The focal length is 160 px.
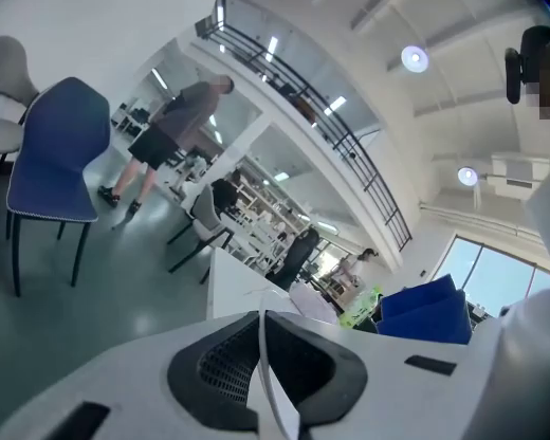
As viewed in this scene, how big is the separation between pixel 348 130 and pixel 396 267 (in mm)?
4015

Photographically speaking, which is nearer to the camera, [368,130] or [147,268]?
[147,268]

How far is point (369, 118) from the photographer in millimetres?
4424

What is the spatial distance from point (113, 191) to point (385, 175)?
215.00 inches

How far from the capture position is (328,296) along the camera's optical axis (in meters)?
1.667

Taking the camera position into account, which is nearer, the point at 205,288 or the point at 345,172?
the point at 205,288

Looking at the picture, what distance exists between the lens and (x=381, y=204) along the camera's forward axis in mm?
3963

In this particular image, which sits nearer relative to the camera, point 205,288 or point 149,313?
point 149,313

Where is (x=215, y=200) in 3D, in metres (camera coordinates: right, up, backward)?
(-0.932, 0.319, -2.405)

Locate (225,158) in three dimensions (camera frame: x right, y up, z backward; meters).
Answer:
(-0.839, 1.096, -2.641)

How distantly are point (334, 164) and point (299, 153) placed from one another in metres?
0.719

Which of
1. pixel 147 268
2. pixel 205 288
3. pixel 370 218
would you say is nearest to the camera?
pixel 147 268

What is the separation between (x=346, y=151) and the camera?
3.588m

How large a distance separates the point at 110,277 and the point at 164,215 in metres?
1.406

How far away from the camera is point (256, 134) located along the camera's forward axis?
2.717 m

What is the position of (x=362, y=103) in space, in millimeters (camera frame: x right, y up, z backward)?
(2757, 3635, -4162)

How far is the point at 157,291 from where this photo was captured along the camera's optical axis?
90.0cm

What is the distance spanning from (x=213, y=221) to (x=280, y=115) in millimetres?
2580

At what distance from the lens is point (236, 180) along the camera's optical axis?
8.335ft

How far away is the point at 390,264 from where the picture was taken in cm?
410.9

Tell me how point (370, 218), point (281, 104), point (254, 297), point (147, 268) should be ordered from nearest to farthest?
point (254, 297), point (147, 268), point (281, 104), point (370, 218)

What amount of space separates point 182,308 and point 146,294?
0.284m

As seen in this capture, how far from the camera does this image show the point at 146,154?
3.875 feet
